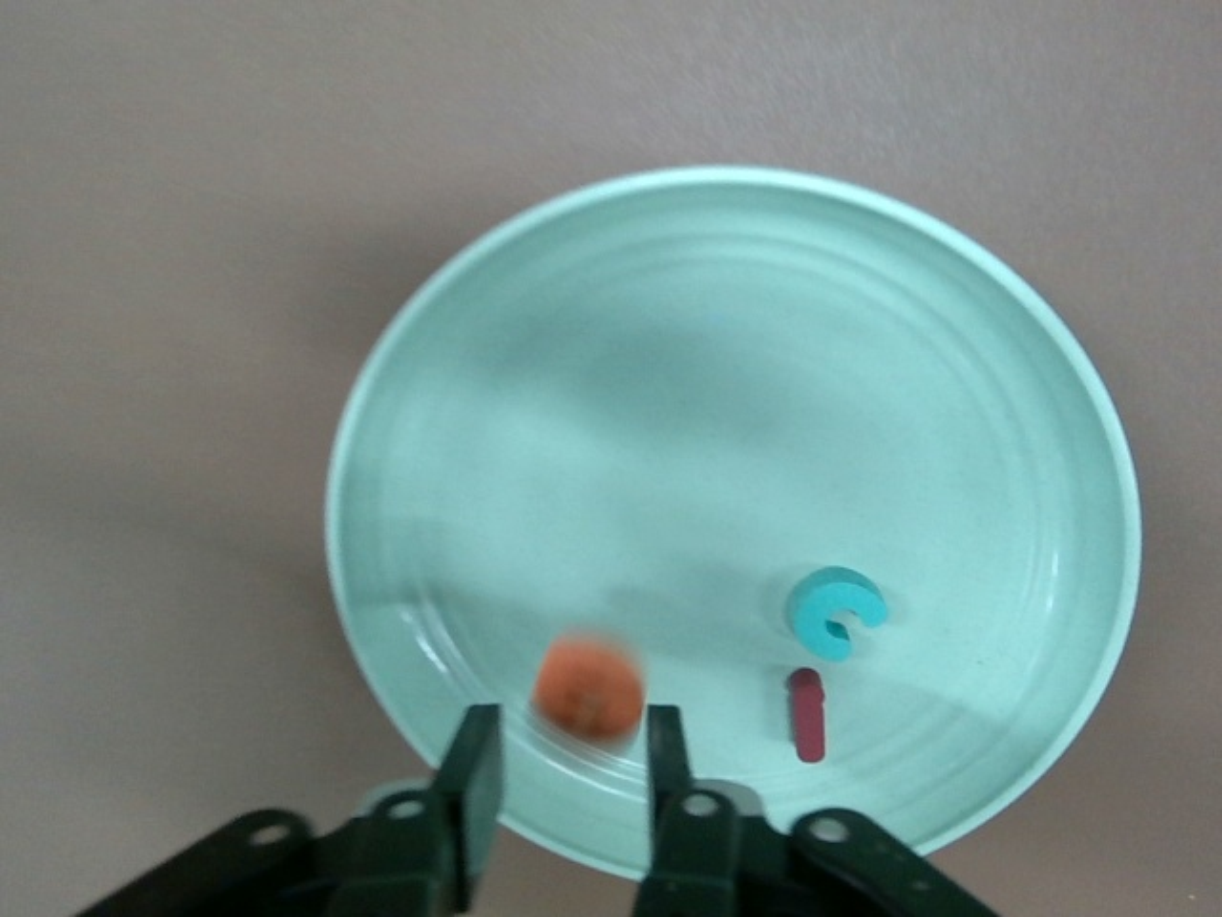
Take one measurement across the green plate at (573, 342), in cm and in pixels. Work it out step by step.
Physical size ~ 19.2 cm
Opposite edges: (327, 554), (1135, 481)
Apparent size = sqrt((1135 - 327)**2 + (554 - 481)**2) = 811 px
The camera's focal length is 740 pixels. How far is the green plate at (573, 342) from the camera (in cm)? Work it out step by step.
Depth = focal length * physical size / apparent size = 740 * 19.2 / 811 = 17.5 cm
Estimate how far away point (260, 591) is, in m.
0.232
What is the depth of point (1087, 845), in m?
0.224
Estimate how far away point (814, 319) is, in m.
0.177
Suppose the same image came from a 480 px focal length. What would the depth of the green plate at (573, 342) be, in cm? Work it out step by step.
Depth = focal length * physical size / apparent size = 480 * 19.2 / 811 = 11.4 cm
